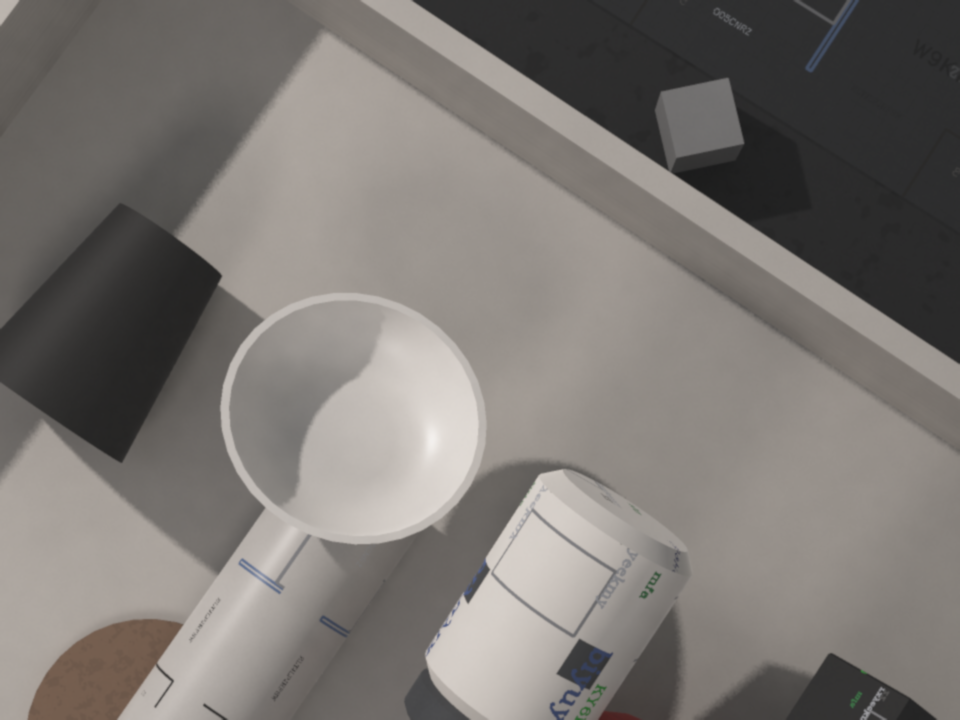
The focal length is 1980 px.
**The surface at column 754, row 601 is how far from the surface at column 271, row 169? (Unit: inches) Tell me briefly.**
My estimate is 10.2 inches.

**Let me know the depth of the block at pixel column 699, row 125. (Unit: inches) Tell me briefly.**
30.7 inches or so.

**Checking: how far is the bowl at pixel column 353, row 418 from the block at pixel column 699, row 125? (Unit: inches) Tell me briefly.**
About 7.2 inches, straight-line.

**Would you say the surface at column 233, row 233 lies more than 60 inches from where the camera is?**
Nope.

